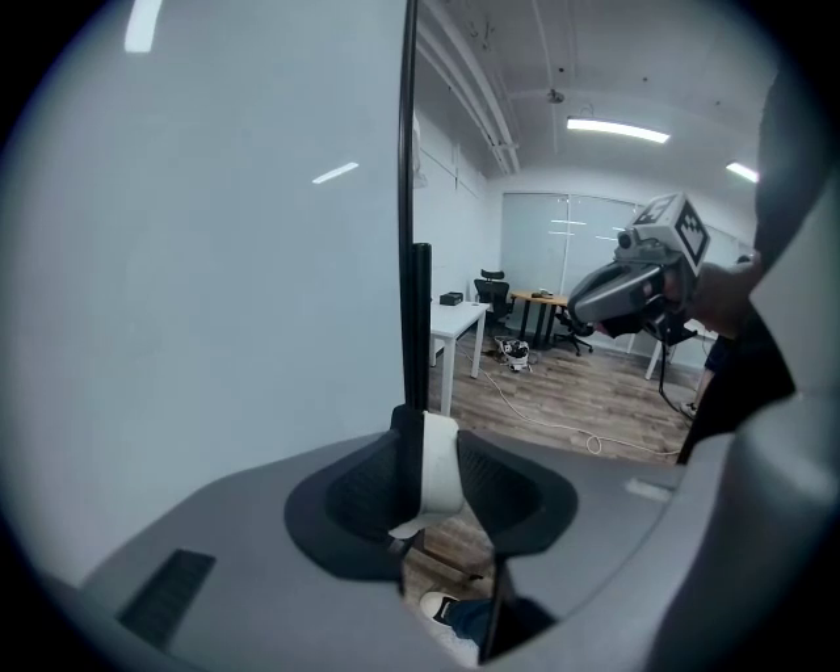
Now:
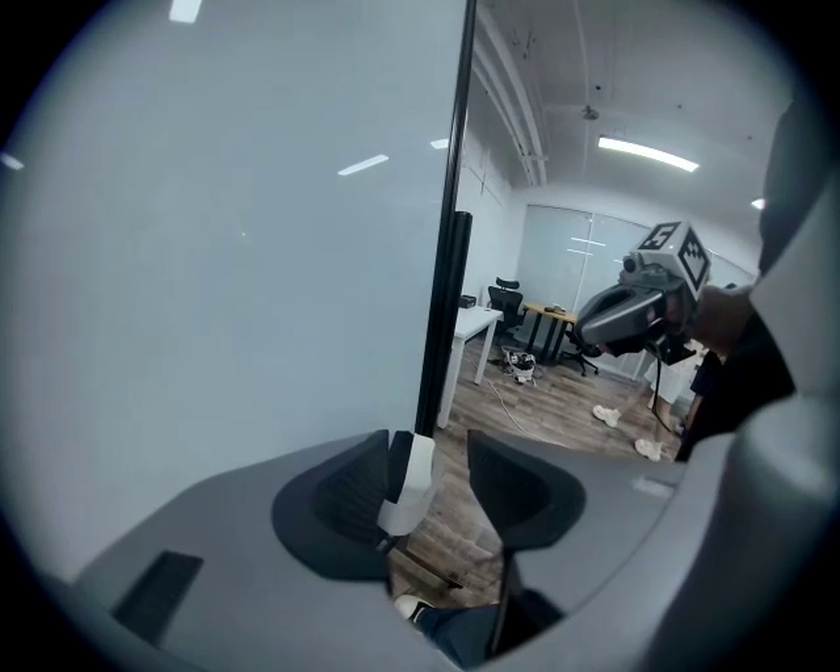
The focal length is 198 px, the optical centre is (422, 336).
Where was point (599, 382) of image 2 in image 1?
[594, 360]
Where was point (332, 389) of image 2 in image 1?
[322, 428]
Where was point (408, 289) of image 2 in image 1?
[376, 330]
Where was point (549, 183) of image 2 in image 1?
[522, 169]
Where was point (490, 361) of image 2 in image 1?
[484, 353]
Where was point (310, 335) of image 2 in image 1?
[295, 394]
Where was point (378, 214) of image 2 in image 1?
[333, 278]
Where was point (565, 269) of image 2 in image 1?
[547, 253]
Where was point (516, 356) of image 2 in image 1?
[509, 345]
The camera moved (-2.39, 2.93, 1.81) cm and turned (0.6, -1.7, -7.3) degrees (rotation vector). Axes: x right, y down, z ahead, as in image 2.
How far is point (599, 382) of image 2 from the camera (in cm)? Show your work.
In image 1: (594, 360)
Lens distortion: too large to triangulate
Depth by eye ~ 220.9 cm
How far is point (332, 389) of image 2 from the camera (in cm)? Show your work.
In image 1: (322, 428)
Lens distortion: too large to triangulate
Depth by eye ~ 12.3 cm
